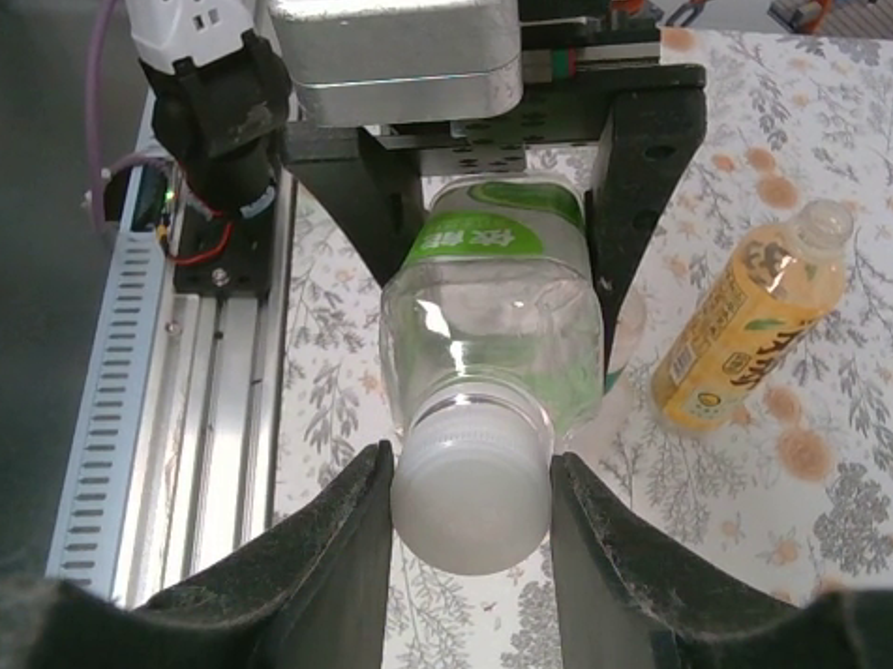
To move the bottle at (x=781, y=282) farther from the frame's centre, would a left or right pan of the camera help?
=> left
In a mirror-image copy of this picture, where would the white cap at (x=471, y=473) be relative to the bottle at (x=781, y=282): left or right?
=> right
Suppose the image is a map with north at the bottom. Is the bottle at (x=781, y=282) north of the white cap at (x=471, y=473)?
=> no
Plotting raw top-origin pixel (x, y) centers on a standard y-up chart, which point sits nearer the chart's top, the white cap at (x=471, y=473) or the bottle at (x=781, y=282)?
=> the white cap
